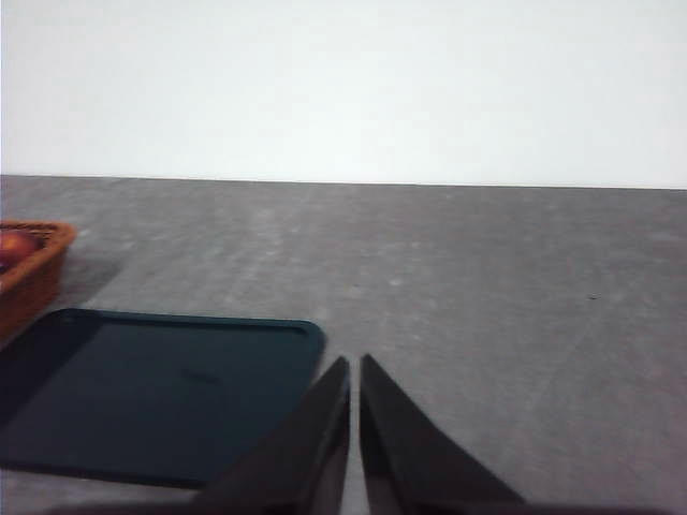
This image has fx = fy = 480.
For the dark flat plate located at column 150, row 393 versus the surface at column 145, row 164, the deeper object is the surface at column 145, row 164.
The distance between the lens and the surface at column 576, row 237 is 568 mm.
The camera is separated from the surface at column 377, row 52 by 656 mm.
A straight line from the surface at column 57, row 330 to the surface at column 440, row 356 would be 341 mm long.
